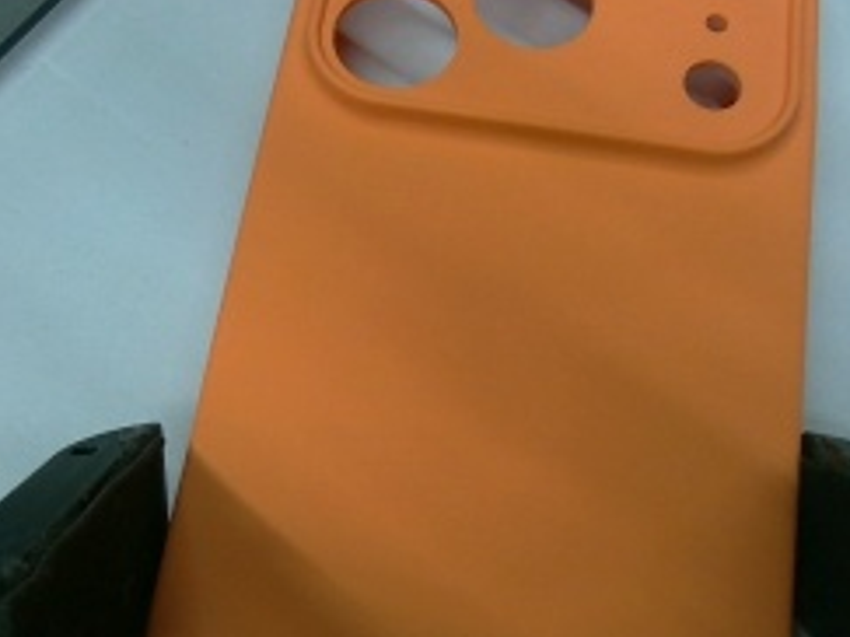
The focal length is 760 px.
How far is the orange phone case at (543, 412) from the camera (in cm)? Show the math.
Actual size: about 6.6 cm
Edge pixels: (200, 398), (798, 423)
Size in the image = sqrt((798 - 200)^2 + (423 - 398)^2) = 599 px
Depth = focal length * actual size / size in the image = 760 * 6.6 / 599 = 8.4 cm
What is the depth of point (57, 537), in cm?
6.3
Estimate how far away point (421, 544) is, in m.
0.08
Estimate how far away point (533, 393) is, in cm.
8.3
